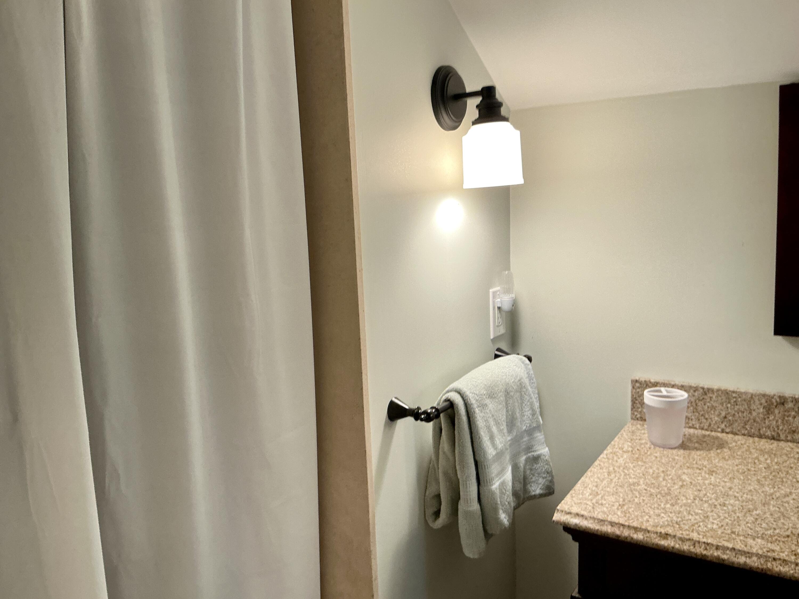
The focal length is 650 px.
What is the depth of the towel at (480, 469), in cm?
137.2
